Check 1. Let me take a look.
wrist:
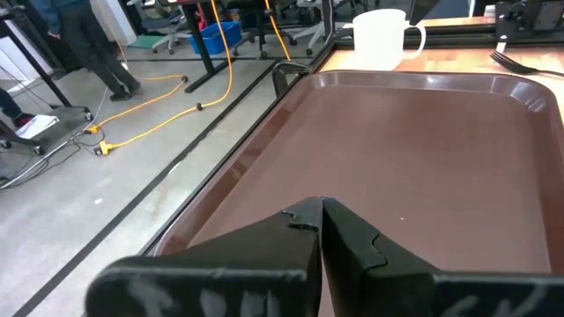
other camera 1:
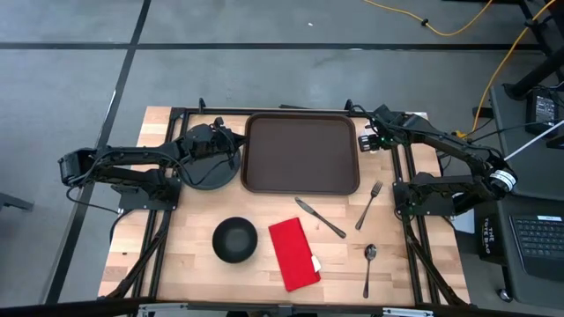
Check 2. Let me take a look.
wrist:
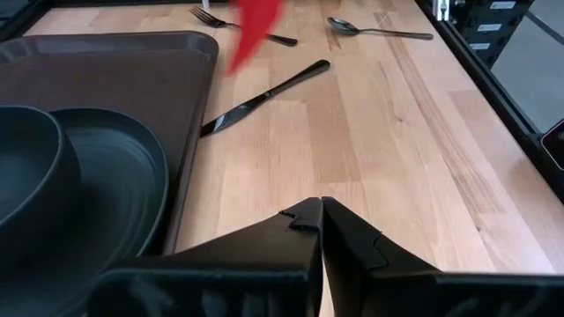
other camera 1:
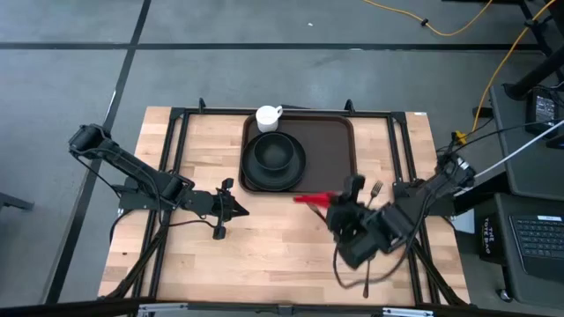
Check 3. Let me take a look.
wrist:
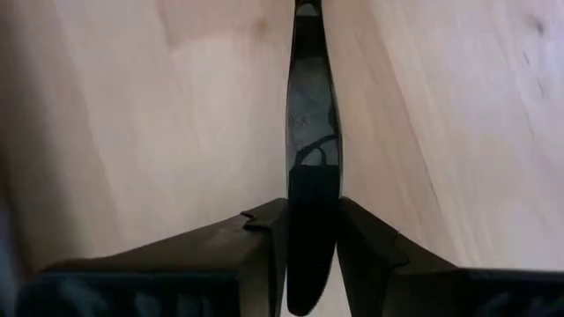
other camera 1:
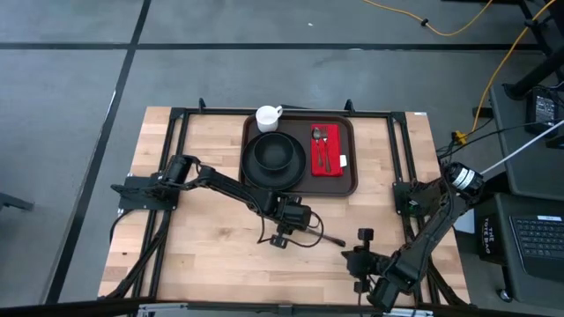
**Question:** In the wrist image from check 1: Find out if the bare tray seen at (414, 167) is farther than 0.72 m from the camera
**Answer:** no

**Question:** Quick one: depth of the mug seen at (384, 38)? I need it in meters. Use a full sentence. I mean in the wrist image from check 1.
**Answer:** The range from the camera to the mug seen at (384, 38) is 0.50 m.

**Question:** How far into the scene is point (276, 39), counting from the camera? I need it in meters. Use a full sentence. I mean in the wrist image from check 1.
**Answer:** By my estimate, point (276, 39) is 3.31 m from the camera.

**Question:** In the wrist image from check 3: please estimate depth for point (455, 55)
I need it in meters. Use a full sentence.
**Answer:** Point (455, 55) lies at roughly 0.12 m from the camera.

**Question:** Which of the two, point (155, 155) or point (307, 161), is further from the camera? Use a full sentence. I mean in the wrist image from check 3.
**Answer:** Of point (155, 155) and point (307, 161), the one with the larger depth is point (155, 155).

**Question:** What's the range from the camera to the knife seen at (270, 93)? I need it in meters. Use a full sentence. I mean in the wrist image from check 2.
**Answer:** From the lens, the knife seen at (270, 93) is about 0.38 m away.

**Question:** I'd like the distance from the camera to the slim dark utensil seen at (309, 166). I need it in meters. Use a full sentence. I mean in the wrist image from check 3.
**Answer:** The camera is separated from the slim dark utensil seen at (309, 166) by 0.10 m.

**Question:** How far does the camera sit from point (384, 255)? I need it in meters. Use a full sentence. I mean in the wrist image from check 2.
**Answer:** The image puts point (384, 255) at a depth of 0.06 m.

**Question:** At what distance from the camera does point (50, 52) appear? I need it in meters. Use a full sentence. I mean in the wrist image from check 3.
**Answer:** Point (50, 52) has a depth from the camera of 0.14 m.

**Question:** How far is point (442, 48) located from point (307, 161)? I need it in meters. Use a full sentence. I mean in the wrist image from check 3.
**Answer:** The direct distance between point (442, 48) and point (307, 161) works out to 0.08 m.

